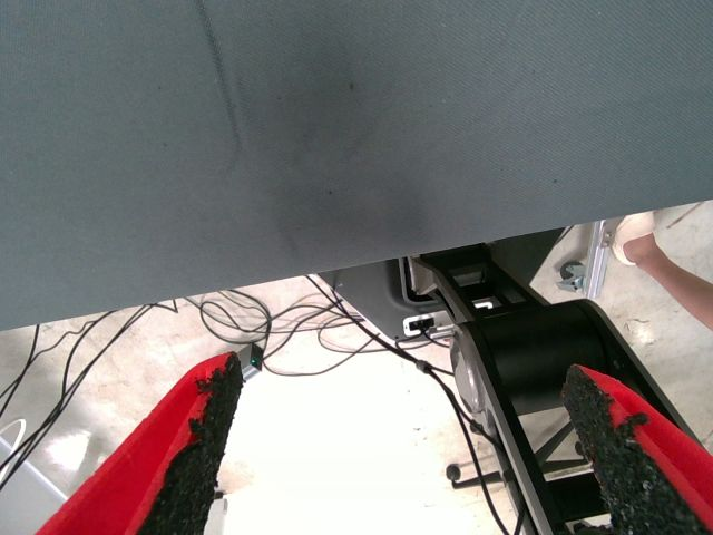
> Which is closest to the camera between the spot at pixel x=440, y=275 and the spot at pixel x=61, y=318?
spot at pixel x=61, y=318
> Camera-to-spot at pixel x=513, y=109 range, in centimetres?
18.4
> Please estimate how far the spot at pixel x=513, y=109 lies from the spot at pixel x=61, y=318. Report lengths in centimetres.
23.6
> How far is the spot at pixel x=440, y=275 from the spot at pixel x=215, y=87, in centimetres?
62.8
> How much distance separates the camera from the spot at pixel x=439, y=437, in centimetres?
178.4
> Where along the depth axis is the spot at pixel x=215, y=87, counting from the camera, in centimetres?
16.4
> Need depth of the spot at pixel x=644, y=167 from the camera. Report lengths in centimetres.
20.9
